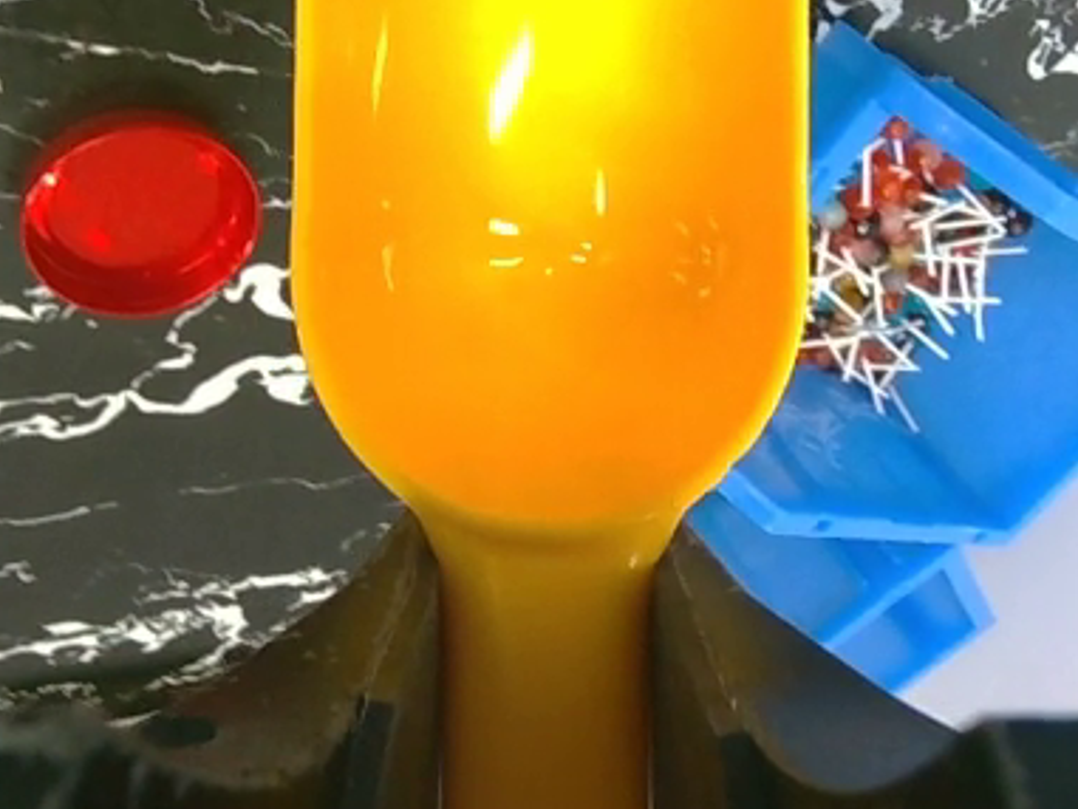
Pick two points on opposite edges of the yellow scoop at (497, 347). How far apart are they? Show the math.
True size ≈ 5.4 cm
Edge pixels: (304, 347), (793, 347)
Apparent size = 793 - 304 = 489 px
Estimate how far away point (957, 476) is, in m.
0.539
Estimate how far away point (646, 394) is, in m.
0.114
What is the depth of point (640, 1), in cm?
11.0
